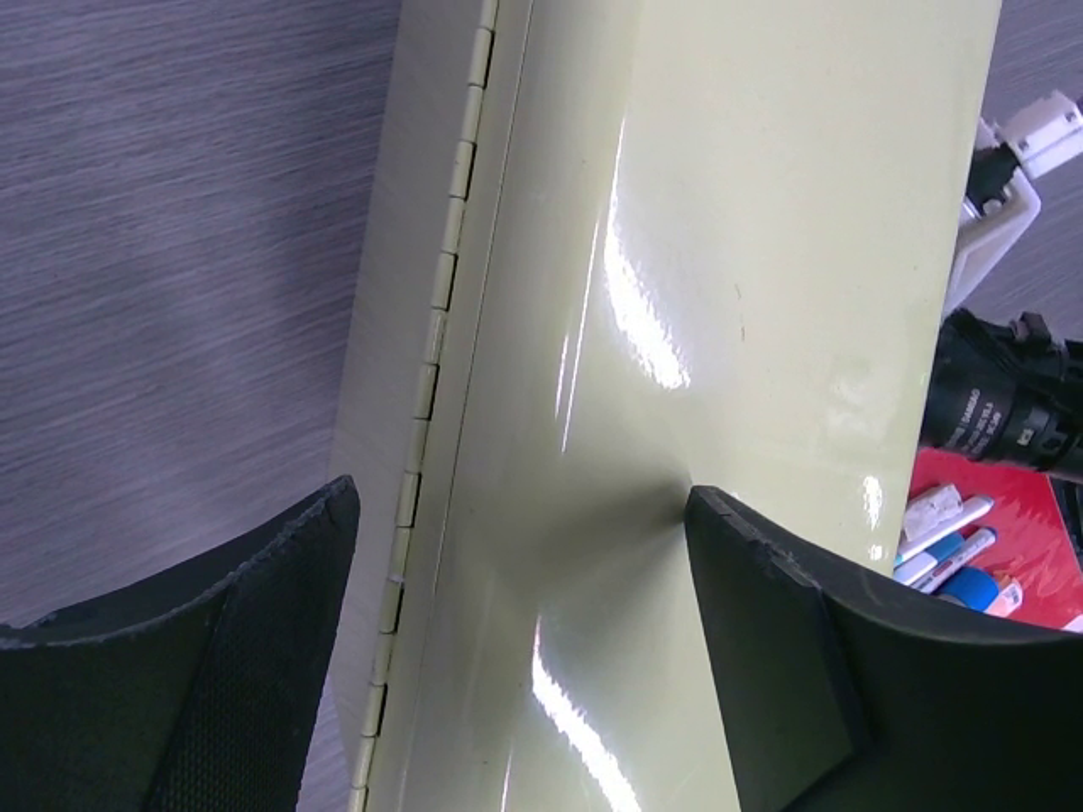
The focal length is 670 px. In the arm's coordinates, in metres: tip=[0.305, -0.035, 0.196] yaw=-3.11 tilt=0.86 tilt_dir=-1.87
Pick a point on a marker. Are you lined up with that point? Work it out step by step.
Marker: at (975, 506)
Spot straight below the gripper: (528, 491)
Error right in the picture ≈ 0.391 m
Error up in the picture ≈ -0.072 m
Picture right, in the arm's axes = (cos(yaw), sin(yaw)) = (cos(-3.11), sin(-3.11)) = (-1.000, -0.032)
Picture up, in the arm's axes = (-sin(yaw), cos(yaw)) = (0.032, -1.000)
Move = error right × picture right + error up × picture up = 0.391 × (-1.000, -0.032) + (-0.072) × (0.032, -1.000) = (-0.393, 0.059) m
Goal = tip + move = (0.305, -0.035) + (-0.393, 0.059) = (-0.088, 0.024) m
Distance to move = √((-0.393)² + 0.059²) = 0.397 m
Lined up (within 0.02 m)? 0.397 ≥ 0.02, so no
